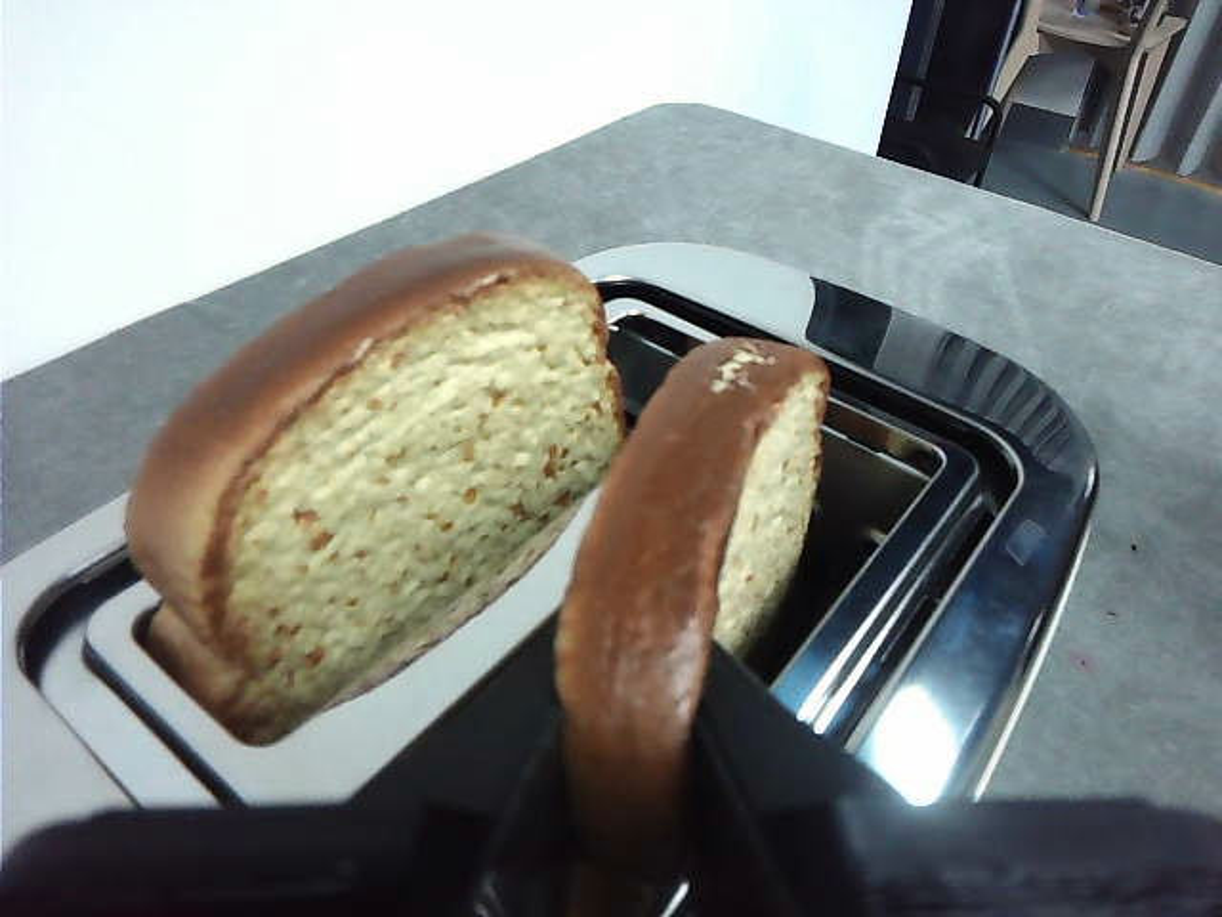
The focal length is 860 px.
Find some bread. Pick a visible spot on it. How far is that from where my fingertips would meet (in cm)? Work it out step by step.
Where the fingertips would meet: at (624, 634), depth ≈ 13.3 cm
Bread: at (388, 453), depth ≈ 15.1 cm
Ahead = object depth − fingertip depth = 15.1 − 13.3 = 1.8 cm
Right of the fingertips ≈ -4.1 cm
Down from the fingertips ≈ -2.8 cm
Distance = √(ahead² + right² + down²) = √(1.8² + (-4.1)² + (-2.8)²) = 5.3 cm
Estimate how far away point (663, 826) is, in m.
0.093
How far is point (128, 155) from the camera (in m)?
0.478
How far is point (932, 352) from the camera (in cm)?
22.4
